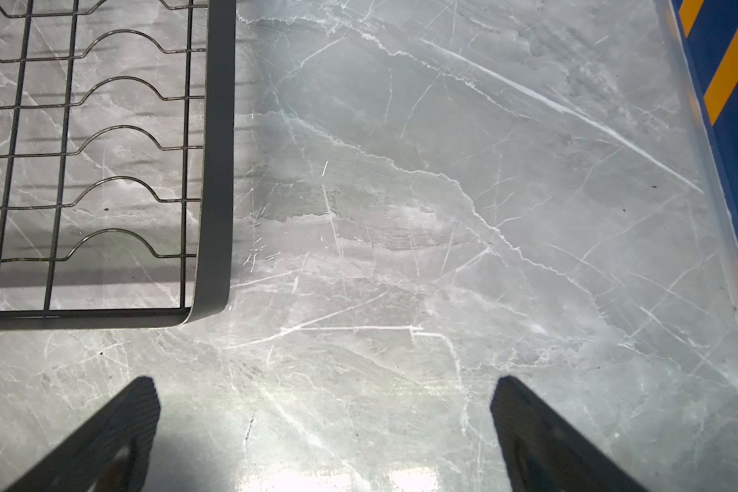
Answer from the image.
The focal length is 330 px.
- Distance, please: fingertips to the rack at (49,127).
a) 44 centimetres b) 30 centimetres c) 65 centimetres
- b
